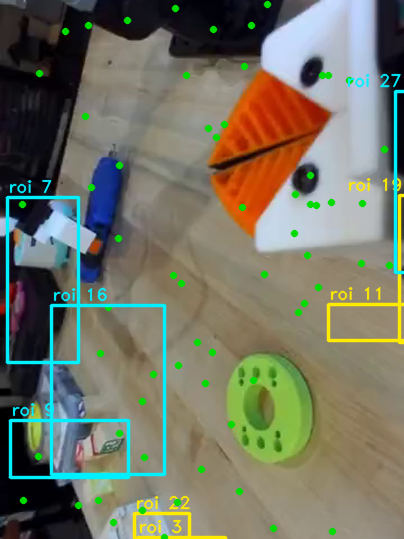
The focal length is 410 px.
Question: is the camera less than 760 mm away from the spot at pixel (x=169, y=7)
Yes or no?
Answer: yes

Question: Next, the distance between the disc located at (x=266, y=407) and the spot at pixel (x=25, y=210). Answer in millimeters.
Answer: 394 mm

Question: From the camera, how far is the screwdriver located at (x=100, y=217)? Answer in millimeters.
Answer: 644 mm

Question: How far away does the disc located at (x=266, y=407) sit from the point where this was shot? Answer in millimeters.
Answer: 368 mm

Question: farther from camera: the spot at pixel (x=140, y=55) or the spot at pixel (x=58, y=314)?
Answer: the spot at pixel (x=58, y=314)

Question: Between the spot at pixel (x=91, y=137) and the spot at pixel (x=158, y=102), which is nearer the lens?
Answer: the spot at pixel (x=158, y=102)

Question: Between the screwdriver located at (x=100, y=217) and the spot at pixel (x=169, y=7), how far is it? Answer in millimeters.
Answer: 323 mm

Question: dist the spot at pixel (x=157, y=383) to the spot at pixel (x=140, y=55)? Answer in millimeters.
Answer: 510 mm

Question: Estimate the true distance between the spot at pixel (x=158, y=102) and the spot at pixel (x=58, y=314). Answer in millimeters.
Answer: 451 mm

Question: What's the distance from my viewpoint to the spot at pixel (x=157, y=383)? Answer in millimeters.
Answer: 521 mm

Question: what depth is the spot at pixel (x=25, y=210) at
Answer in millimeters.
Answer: 542 mm

